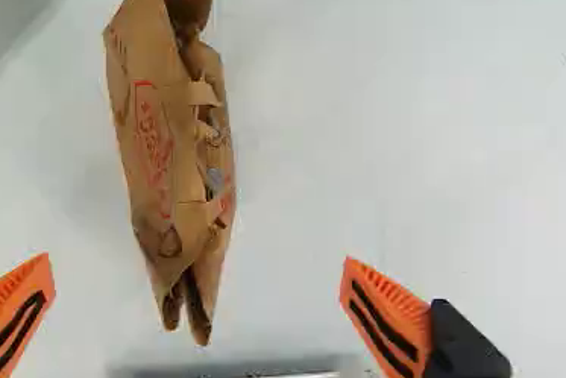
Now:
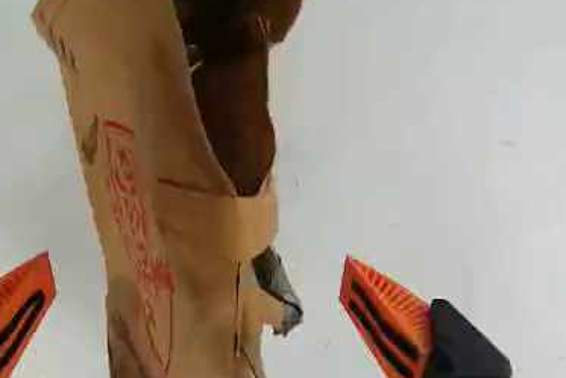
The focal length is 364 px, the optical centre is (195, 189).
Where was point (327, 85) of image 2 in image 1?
[270, 75]
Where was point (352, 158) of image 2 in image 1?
[290, 122]
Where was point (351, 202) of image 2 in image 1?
[292, 152]
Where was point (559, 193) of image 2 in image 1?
[432, 142]
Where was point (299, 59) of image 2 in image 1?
[251, 59]
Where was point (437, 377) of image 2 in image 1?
on the gripper
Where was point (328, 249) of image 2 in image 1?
[280, 186]
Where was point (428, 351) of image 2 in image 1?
on the gripper
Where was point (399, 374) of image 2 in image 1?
on the gripper
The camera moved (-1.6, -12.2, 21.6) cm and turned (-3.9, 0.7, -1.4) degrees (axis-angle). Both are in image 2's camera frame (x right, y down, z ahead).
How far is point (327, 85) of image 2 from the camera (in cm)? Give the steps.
In image 1: (270, 75)
Lens distortion: small
With the camera's turn undone = (270, 75) rotated by (3.9, -0.7, 1.4) degrees = (270, 49)
Disparity in x = 270 − 327 = -57 px
Pixels from centre = 270 − 195 = 75 px
Depth = (focal length × move right − pixels from centre × move ahead) ÷ disparity = (364 × (-1.6) − 75 × 21.6) ÷ (-57) = (-582.4 − 1620) ÷ (-57) = -2202.4 ÷ (-57) = 38.6 cm
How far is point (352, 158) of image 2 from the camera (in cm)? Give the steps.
In image 1: (290, 122)
Lens distortion: small
With the camera's turn undone = (290, 122) rotated by (3.9, -0.7, 1.4) degrees = (289, 99)
Disparity in x = 289 − 352 = -63 px
Pixels from centre = 289 − 195 = 94 px
Depth = (focal length × move right − pixels from centre × move ahead) ÷ disparity = (364 × (-1.6) − 94 × 21.6) ÷ (-63) = (-582.4 − 2030.4) ÷ (-63) = -2612.8 ÷ (-63) = 41.5 cm
